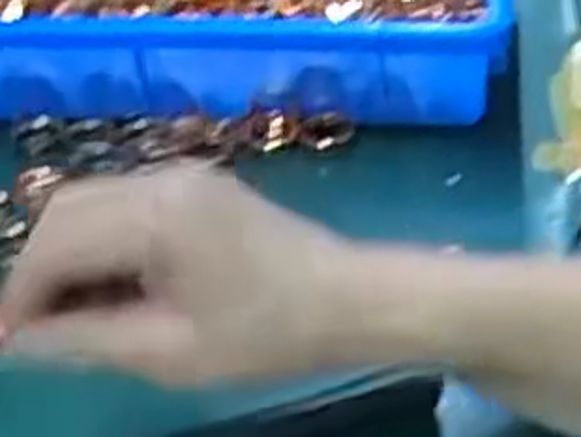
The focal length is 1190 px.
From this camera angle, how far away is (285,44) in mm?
563

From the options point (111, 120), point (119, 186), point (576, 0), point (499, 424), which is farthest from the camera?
point (576, 0)

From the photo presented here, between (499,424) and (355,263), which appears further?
(499,424)

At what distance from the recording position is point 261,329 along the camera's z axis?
0.385 meters

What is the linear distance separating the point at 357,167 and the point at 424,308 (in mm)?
188

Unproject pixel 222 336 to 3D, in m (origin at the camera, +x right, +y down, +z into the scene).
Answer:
(-0.022, 0.038, 0.385)

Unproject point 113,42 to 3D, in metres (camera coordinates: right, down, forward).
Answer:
(-0.085, -0.085, 0.570)

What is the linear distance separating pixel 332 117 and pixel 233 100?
0.050m

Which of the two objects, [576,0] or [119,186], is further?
[576,0]

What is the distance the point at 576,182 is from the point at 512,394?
0.535 feet

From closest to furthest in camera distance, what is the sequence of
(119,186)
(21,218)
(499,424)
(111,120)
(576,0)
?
(119,186)
(499,424)
(21,218)
(111,120)
(576,0)

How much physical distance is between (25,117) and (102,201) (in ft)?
0.818

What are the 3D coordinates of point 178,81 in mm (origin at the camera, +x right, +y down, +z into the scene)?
(-55, -67, 583)

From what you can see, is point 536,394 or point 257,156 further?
point 257,156

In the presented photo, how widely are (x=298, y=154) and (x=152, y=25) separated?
0.306 ft

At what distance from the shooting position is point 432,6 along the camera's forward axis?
64.1cm

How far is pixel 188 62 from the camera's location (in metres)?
0.572

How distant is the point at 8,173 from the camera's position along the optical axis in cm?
60.6

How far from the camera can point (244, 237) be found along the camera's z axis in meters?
0.374

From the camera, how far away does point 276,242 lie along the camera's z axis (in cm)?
37.7

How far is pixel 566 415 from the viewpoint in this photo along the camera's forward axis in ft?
1.369

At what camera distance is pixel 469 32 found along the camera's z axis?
0.562 m

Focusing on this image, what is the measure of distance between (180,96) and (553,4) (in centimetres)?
24.2
